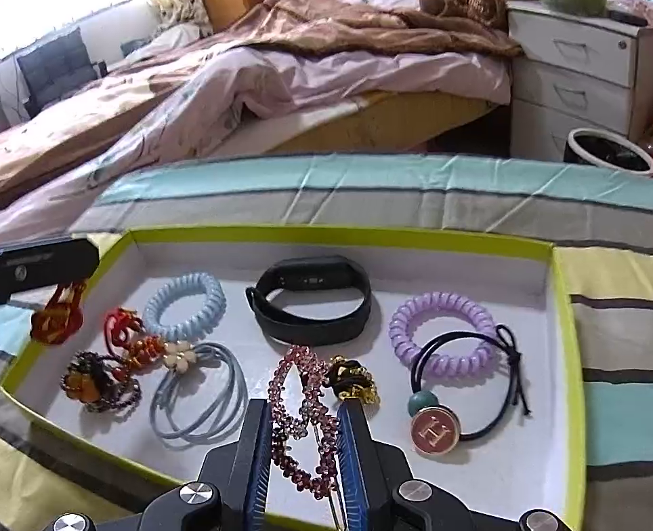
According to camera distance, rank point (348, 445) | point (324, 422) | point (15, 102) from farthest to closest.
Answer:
1. point (15, 102)
2. point (324, 422)
3. point (348, 445)

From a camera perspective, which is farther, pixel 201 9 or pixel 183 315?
pixel 201 9

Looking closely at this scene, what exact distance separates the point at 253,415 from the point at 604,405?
15.9 cm

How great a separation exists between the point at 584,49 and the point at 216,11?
2257 millimetres

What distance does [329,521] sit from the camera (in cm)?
13.9

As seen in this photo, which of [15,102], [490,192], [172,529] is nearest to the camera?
[172,529]

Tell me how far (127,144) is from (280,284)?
57.0cm

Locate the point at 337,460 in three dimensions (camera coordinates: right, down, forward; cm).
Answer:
(0.4, 5.6, 11.2)

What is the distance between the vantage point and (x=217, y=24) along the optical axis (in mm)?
2373

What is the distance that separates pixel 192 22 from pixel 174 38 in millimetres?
252

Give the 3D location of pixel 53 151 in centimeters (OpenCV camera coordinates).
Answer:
(-56.5, -25.6, 72.0)

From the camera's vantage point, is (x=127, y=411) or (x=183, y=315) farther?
(x=183, y=315)

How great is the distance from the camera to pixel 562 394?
5.73 inches

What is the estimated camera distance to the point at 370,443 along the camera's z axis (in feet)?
0.309

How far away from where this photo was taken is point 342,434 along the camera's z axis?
10.6 centimetres

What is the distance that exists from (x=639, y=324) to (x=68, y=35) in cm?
291.4

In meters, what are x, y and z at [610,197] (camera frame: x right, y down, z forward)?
(0.224, -0.059, 0.271)

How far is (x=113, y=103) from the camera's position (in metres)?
1.143

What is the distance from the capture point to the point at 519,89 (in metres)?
1.084

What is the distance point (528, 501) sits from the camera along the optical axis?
0.130m

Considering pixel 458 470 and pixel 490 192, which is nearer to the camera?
pixel 458 470

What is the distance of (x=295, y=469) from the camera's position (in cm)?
11.2

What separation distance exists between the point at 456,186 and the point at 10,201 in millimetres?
788
